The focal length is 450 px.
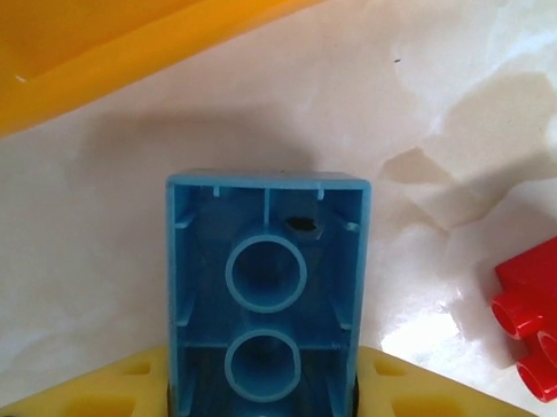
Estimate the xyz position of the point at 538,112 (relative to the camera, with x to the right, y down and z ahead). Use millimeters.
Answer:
(55, -20, 98)

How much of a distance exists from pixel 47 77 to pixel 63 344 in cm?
6.4

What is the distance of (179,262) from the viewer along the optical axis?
0.233 feet

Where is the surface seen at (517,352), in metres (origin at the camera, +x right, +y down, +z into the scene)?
(0.055, 0.033, 0.105)

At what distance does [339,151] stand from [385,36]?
2.5 centimetres

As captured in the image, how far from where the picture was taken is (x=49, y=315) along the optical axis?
9.5cm

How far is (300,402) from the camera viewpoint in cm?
8.1

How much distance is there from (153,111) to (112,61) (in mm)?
34

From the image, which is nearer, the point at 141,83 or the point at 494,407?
the point at 494,407

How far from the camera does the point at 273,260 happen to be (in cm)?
8.3

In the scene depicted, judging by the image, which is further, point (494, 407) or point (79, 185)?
point (79, 185)

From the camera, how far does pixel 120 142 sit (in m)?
0.091

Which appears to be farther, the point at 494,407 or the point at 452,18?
the point at 452,18

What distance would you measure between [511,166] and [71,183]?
0.093m

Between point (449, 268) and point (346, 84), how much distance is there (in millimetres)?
46

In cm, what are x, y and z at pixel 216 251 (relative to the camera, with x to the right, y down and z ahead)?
(-1.2, 0.8, 8.4)

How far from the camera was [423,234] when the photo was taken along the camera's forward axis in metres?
0.099

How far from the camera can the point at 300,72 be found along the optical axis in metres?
0.092

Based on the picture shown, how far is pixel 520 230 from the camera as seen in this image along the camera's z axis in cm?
10.1

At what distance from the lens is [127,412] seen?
6.8 cm

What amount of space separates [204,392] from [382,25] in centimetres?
7.7
